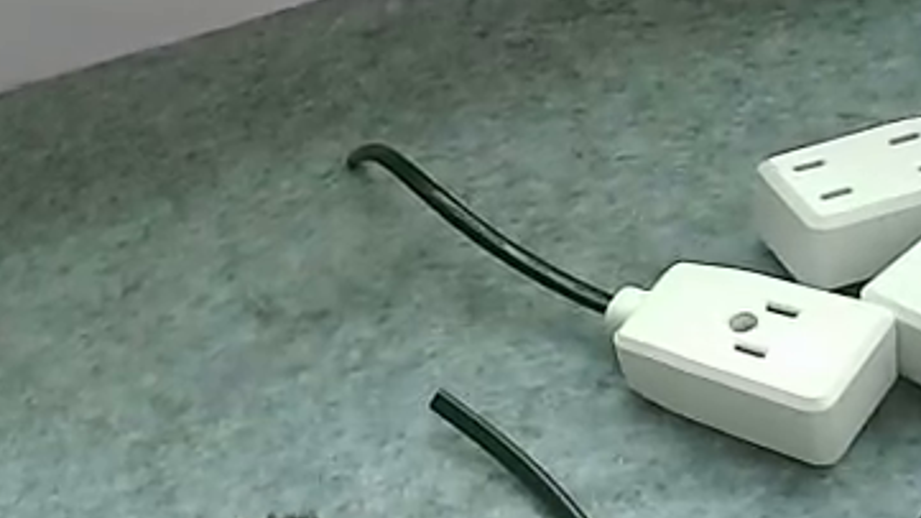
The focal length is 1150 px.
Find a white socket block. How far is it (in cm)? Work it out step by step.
Pixel: (771, 361)
Edges: (612, 307), (880, 396)
Apparent size = sqrt((880 - 612)**2 + (396 - 307)**2) = 282 px
Physical size ~ 5.6 cm
Depth = focal length * physical size / apparent size = 1150 * 5.6 / 282 = 22.8 cm
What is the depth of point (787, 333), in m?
0.23
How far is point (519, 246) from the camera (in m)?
0.28
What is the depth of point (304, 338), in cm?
30.5
